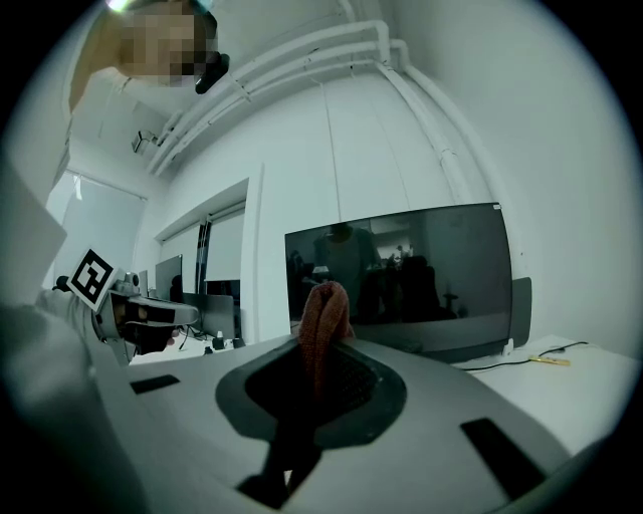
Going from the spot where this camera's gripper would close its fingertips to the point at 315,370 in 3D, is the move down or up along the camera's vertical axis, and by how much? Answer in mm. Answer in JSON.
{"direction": "down", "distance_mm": 22}

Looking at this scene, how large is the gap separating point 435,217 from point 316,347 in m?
0.383

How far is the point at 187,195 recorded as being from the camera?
1310 millimetres

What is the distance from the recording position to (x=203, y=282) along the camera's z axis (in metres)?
1.198

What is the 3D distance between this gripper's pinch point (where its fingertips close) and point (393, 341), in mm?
318

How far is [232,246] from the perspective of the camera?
3.698 feet

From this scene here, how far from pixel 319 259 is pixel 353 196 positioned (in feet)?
1.355

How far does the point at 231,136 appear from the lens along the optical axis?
1.197 metres

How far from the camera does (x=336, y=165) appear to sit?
713 millimetres

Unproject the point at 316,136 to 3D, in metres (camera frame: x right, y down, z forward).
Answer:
(-0.007, -0.773, 0.791)

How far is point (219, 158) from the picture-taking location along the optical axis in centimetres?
117.7

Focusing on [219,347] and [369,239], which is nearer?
[369,239]

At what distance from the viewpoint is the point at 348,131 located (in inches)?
28.39

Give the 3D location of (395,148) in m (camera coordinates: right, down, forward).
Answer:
(0.391, -0.567, 0.616)

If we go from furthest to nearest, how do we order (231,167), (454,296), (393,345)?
(231,167)
(393,345)
(454,296)

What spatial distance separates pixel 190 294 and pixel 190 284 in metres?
0.553

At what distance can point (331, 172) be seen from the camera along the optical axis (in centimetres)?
71.6

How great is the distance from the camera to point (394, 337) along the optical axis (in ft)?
1.046

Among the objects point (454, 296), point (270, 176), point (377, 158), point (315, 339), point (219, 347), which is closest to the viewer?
point (315, 339)

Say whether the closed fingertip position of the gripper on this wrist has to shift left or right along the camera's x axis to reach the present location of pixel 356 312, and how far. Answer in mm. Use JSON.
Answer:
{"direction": "right", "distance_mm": 102}

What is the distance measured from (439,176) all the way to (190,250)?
6.770ft

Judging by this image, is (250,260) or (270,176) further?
(270,176)

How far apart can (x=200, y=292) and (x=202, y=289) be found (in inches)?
1.36

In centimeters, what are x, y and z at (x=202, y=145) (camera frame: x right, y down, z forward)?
(-161.0, -160.3, 149.8)

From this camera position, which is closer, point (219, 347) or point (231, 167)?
point (219, 347)

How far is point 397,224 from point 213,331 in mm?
999

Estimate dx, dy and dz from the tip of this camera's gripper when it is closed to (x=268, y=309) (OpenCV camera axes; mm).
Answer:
(-240, 197, 613)
